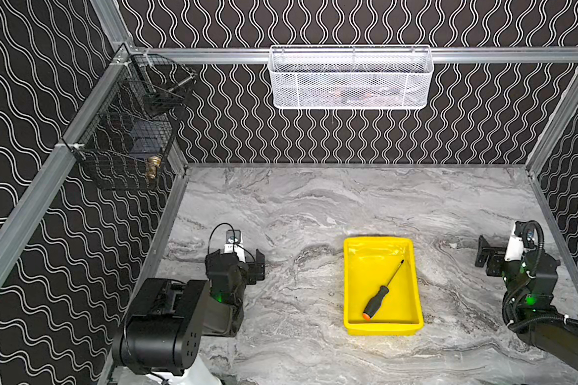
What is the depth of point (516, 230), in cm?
78.3
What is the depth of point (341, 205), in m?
1.14
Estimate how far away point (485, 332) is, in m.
0.88
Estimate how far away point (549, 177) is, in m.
1.19
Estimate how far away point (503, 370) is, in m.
0.83
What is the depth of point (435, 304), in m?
0.93
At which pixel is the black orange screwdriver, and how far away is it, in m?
(373, 306), 0.901 m
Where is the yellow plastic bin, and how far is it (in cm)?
(381, 292), 93.3 cm
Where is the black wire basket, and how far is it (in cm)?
(127, 142), 95.3 cm
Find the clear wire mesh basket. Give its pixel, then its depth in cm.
(326, 72), 60.8 cm
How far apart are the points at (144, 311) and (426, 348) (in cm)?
62.1
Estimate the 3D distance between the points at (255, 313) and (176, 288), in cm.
38.6
